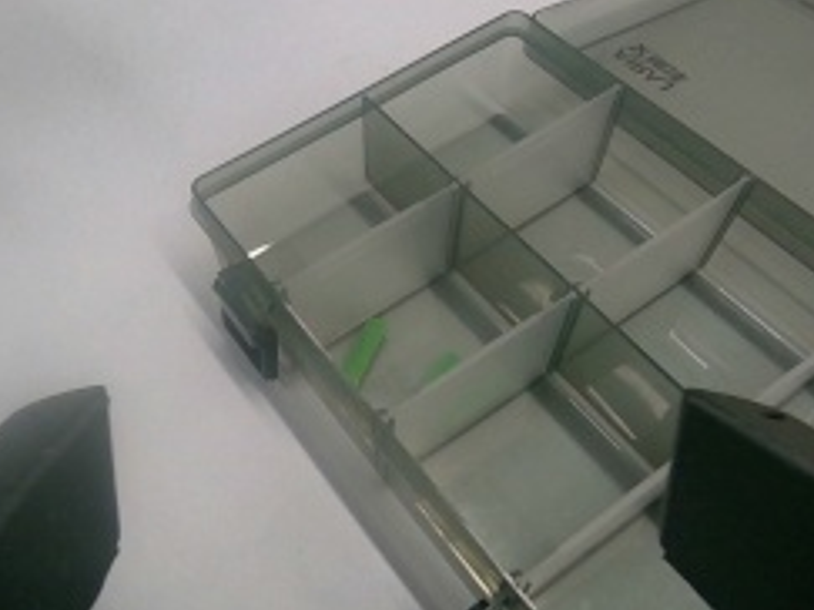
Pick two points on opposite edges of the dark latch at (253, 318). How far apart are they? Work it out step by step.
Real span ≈ 3.6 cm
Endpoints: (238, 264), (270, 377)
Apparent span = √((270 - 238)² + (377 - 264)²) = 117 px
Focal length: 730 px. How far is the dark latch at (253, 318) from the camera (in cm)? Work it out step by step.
Distance from the camera = focal length · real span / apparent span = 730 · 3.6 / 117 = 22.5 cm
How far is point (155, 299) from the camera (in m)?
0.250
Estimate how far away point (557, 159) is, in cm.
23.1
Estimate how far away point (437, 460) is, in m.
0.212
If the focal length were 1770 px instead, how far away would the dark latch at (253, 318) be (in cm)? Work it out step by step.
Distance from the camera = focal length · real span / apparent span = 1770 · 3.6 / 117 = 54.5 cm
